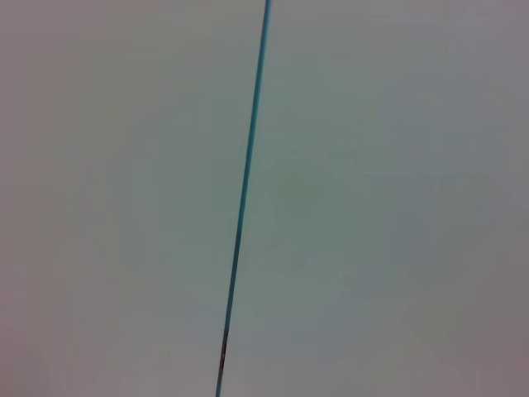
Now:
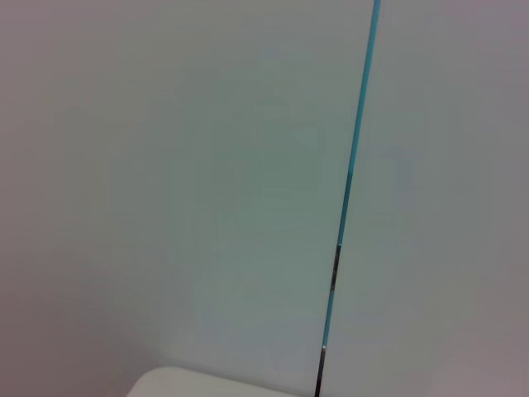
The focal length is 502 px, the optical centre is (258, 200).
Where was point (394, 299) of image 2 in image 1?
[281, 382]
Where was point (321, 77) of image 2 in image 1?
[204, 166]
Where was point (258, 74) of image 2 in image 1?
[142, 161]
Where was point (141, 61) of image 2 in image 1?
[20, 144]
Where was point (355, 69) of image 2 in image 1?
[237, 161]
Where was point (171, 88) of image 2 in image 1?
[52, 171]
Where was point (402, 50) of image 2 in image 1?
[280, 145]
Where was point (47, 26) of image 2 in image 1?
out of view
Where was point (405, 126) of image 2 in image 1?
[285, 214]
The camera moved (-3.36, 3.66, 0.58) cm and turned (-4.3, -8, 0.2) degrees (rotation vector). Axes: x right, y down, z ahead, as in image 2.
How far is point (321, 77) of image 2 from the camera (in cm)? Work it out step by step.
Same point in image 1: (204, 166)
Lens distortion: small
Corrected for the turn = (204, 166) rotated by (4.3, 8, -0.2) degrees = (274, 128)
Disparity in y = 128 - 77 = 51 px
Pixels from centre = 128 - 200 = -72 px
Depth = (focal length * move down - pixels from centre * move ahead) / disparity = (502 * 3.66 - (-72) * 0.58) / 51 = (1837.32 - (-41.76)) / 51 = 1879.08 / 51 = 36.8 cm
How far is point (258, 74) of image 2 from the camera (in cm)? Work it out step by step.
Same point in image 1: (142, 161)
Lens distortion: small
Corrected for the turn = (142, 161) rotated by (4.3, 8, -0.2) degrees = (213, 124)
Disparity in y = 124 - 74 = 50 px
Pixels from centre = 124 - 200 = -76 px
Depth = (focal length * move down - pixels from centre * move ahead) / disparity = (502 * 3.66 - (-76) * 0.58) / 50 = (1837.32 - (-44.08)) / 50 = 1881.4 / 50 = 37.6 cm
